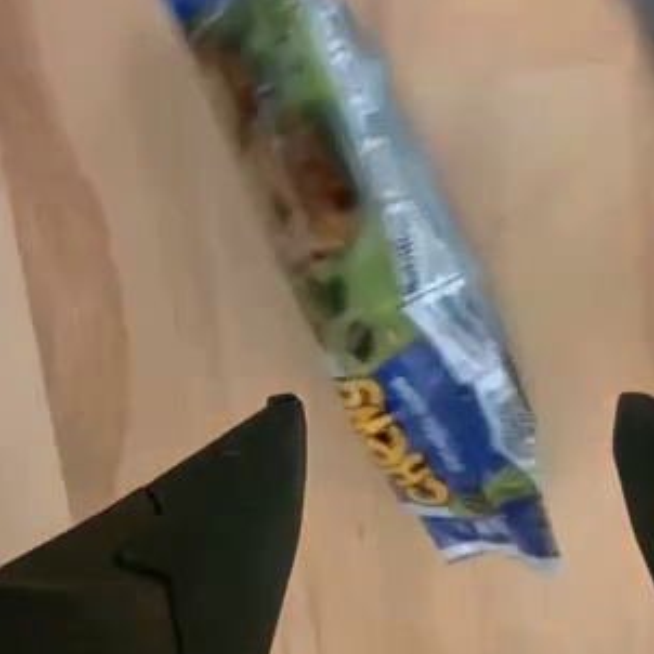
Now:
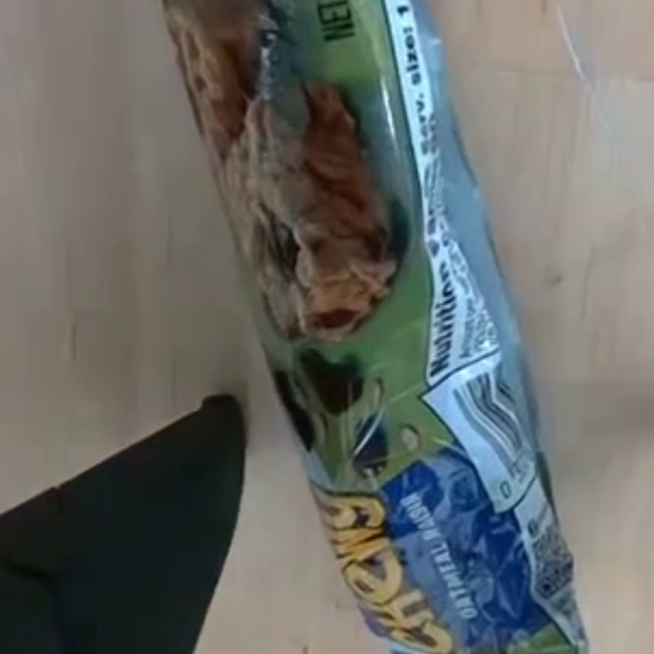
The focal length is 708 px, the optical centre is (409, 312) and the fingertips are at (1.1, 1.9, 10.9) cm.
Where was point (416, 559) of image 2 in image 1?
[411, 429]
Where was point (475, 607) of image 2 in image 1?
[460, 463]
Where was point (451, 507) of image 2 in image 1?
[430, 386]
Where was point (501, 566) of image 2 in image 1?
[476, 425]
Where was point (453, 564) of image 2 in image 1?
[439, 430]
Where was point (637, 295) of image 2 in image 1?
[567, 228]
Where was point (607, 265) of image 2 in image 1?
[539, 208]
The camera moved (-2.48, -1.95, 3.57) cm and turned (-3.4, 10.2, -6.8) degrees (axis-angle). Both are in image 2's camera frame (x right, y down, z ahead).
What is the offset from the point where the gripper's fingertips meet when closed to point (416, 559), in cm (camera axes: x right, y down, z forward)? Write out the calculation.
Match in image 1: (411, 429)
Lens distortion: small
With the camera's turn undone = (411, 429) rotated by (3.4, -10.2, 6.8) degrees = (273, 380)
Disparity in y = 380 - 559 = -179 px
Pixels from centre = 380 - 312 = 68 px
Depth = (focal length · move down - pixels from centre · move ahead) / disparity = (708 · (-1.95) - 68 · 3.57) / (-179) = (-1380.6 - 242.76) / (-179) = -1623.36 / (-179) = 9.1 cm
Right of the camera = (x - centre x) · depth / focal length = (416 - 409) · 9.1 / 708 = 0.1 cm
Down from the camera = (y - centre y) · depth / focal length = (559 - 312) · 9.1 / 708 = 3.2 cm
From the fingertips = (right, down, depth) - fingertips = (0.1, 3.2, 9.1) - (1.1, 1.9, 10.9) = (-1.0, 1.3, -1.8) cm
Between the fingers? yes
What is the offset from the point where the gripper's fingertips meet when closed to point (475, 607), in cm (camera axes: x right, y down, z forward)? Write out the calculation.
Match in image 1: (460, 463)
Lens distortion: small
With the camera's turn undone = (460, 463) rotated by (3.4, -10.2, 6.8) degrees = (318, 418)
Disparity in y = 418 - 607 = -189 px
Pixels from centre = 418 - 312 = 106 px
Depth = (focal length · move down - pixels from centre · move ahead) / disparity = (708 · (-1.95) - 106 · 3.57) / (-189) = (-1380.6 - 378.42) / (-189) = -1759.02 / (-189) = 9.3 cm
Right of the camera = (x - centre x) · depth / focal length = (475 - 409) · 9.3 / 708 = 0.9 cm
Down from the camera = (y - centre y) · depth / focal length = (607 - 312) · 9.3 / 708 = 3.9 cm
From the fingertips = (right, down, depth) - fingertips = (0.9, 3.9, 9.3) - (1.1, 1.9, 10.9) = (-0.2, 2.0, -1.6) cm
Between the fingers? maybe
